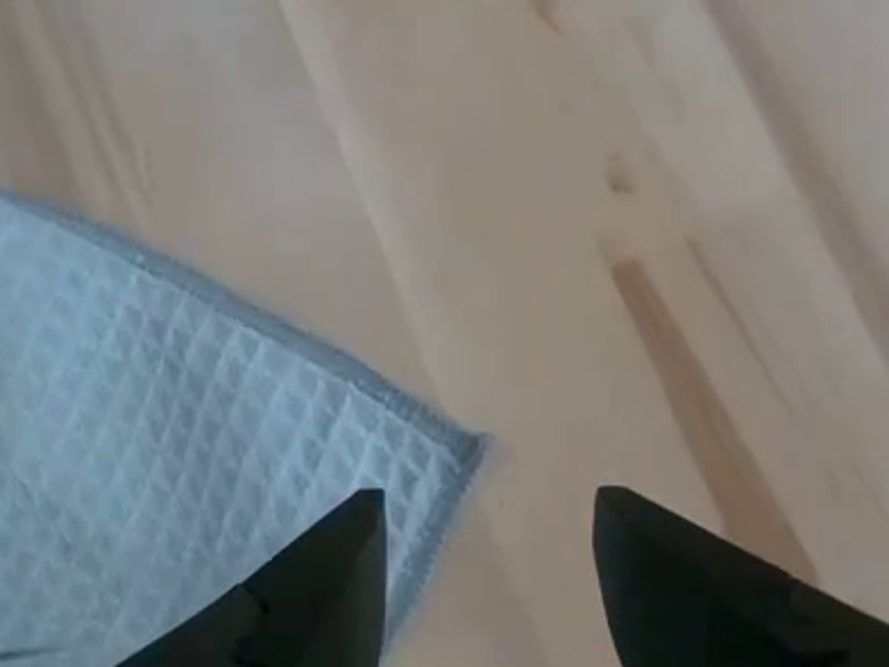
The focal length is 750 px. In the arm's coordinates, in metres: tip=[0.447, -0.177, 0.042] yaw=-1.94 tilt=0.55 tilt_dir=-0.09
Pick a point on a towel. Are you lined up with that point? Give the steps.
Towel: pixel (32, 479)
Where the gripper would land: (516, 520)
Gap right in the image ≈ -0.107 m
Gap up in the image ≈ 0.008 m
Image right, in the arm's axes = (cos(yaw), sin(yaw)) = (cos(-1.94), sin(-1.94)) = (-0.361, -0.933)
Image up, in the arm's axes = (-sin(yaw), cos(yaw)) = (0.933, -0.361)
Move = gap right × image right + gap up × image up = -0.107 × (-0.361, -0.933) + 0.008 × (0.933, -0.361) = (0.046, 0.097) m
Goal = tip + move = (0.447, -0.177) + (0.046, 0.097) = (0.493, -0.080) m
Distance to move = √(0.046² + 0.097²) = 0.107 m
Lined up (within 0.02 m)? 0.107 ≥ 0.02, so no
